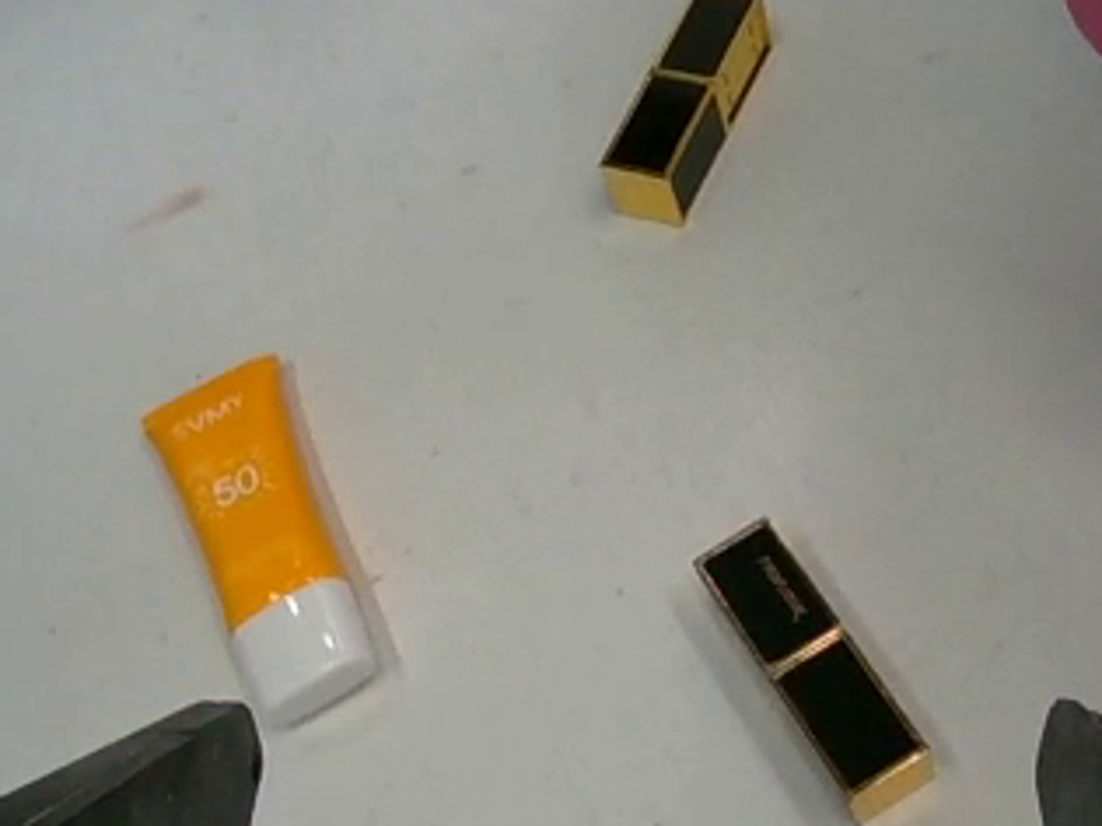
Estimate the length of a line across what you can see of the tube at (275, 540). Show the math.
Physical span: about 3.3 cm
Edge pixels: (210, 566), (324, 521)
Span in the image = sqrt((324 - 210)^2 + (566 - 521)^2) = 123 px
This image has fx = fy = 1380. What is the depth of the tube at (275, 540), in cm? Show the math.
Depth = focal length * physical span / span in the image = 1380 * 3.3 / 123 = 37.0 cm
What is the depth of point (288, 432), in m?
0.41
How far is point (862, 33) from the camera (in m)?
0.43
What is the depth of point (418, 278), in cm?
43.0
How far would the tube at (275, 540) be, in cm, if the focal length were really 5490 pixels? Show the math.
Depth = focal length * physical span / span in the image = 5490 * 3.3 / 123 = 147.3 cm
